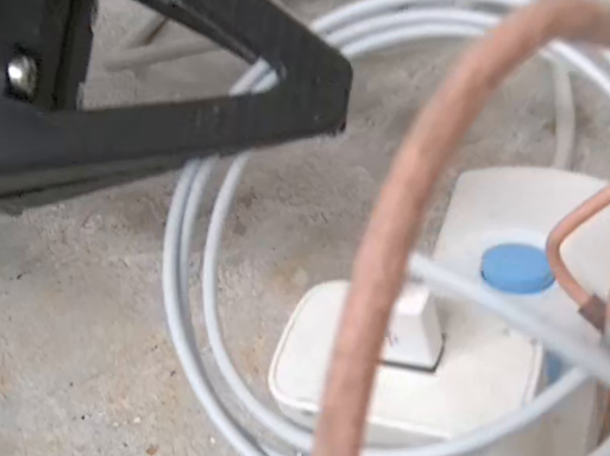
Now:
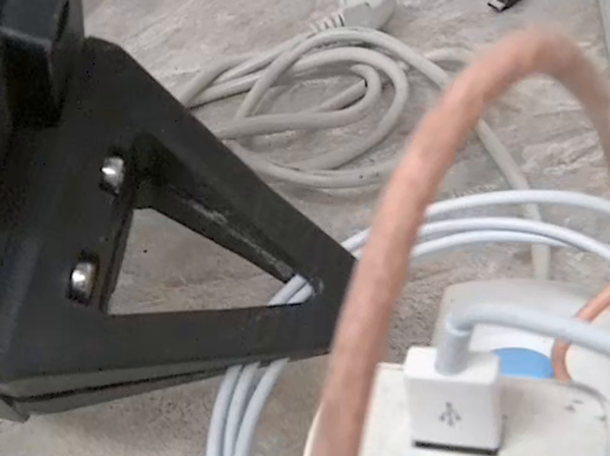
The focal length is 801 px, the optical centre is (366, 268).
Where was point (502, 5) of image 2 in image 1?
out of view
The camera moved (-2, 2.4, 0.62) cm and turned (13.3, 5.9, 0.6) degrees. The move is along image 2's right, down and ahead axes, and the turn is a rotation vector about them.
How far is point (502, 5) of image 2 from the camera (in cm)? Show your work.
In image 1: out of view, so can't triangulate
Depth: about 44.3 cm
